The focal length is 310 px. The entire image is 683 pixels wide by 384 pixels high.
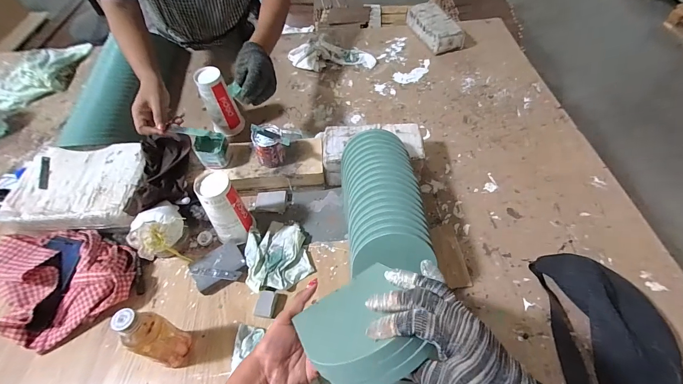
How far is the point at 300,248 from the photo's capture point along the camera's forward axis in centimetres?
66.5

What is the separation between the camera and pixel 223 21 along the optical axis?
3.279 ft

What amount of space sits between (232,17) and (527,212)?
1.02 metres

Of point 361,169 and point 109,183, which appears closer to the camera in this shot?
point 361,169

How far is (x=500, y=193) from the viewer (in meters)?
0.74

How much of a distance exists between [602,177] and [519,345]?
478 millimetres

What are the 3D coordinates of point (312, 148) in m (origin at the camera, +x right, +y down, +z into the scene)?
(-0.068, -0.102, 0.748)

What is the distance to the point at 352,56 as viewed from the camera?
1046mm

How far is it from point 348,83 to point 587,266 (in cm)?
76.3

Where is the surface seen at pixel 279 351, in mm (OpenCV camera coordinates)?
(-80, 206, 407)

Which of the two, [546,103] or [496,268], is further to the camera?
[546,103]

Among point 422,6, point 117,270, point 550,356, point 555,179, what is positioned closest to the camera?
point 550,356

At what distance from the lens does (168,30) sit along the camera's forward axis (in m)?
1.00

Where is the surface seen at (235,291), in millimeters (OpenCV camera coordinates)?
(-212, 199, 631)

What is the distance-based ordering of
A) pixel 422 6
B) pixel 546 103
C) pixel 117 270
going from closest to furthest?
pixel 117 270, pixel 546 103, pixel 422 6

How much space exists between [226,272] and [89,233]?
1.029 ft

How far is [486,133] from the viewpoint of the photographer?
855mm

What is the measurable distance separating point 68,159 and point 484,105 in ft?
3.48

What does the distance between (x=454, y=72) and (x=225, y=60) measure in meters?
0.81

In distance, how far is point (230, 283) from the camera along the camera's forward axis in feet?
2.10

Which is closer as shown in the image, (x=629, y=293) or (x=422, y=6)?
(x=629, y=293)

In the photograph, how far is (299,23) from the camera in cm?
234.9

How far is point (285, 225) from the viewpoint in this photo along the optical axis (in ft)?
2.32
